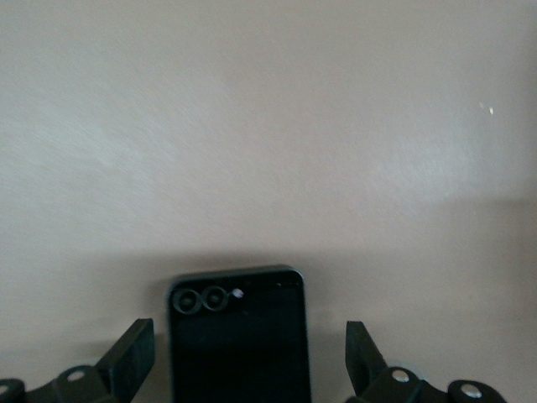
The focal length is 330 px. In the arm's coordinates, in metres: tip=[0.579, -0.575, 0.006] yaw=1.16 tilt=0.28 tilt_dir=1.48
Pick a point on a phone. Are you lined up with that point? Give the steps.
Phone: pixel (239, 339)
Spot straight below the gripper: (250, 328)
Error right in the picture ≈ -0.008 m
Error up in the picture ≈ 0.000 m
Picture right, in the arm's axes = (cos(yaw), sin(yaw)) = (cos(1.16), sin(1.16)) = (0.399, 0.917)
Picture up, in the arm's axes = (-sin(yaw), cos(yaw)) = (-0.917, 0.399)
Move = error right × picture right + error up × picture up = -0.008 × (0.399, 0.917) + 0.000 × (-0.917, 0.399) = (-0.003, -0.007) m
Goal = tip + move = (0.579, -0.575) + (-0.003, -0.007) = (0.576, -0.582) m
Distance to move = √((-0.003)² + (-0.007)²) = 0.008 m
Lined up (within 0.02 m)? 0.008 < 0.02, so yes
